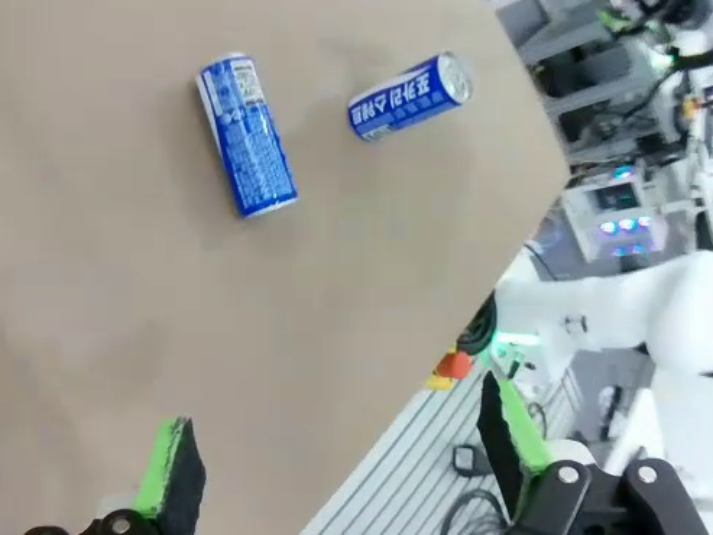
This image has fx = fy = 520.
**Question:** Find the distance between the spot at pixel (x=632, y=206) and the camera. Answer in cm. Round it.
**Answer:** I'd say 241 centimeters.

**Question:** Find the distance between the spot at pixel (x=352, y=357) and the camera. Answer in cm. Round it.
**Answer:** I'd say 51 centimeters.

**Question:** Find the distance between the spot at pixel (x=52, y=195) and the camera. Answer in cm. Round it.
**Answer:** I'd say 35 centimeters.

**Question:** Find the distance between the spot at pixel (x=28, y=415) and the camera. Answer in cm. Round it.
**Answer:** I'd say 32 centimeters.

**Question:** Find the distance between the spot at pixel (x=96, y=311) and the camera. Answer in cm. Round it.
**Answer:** I'd say 36 centimeters.

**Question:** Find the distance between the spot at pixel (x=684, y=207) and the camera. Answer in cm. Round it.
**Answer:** I'd say 221 centimeters.

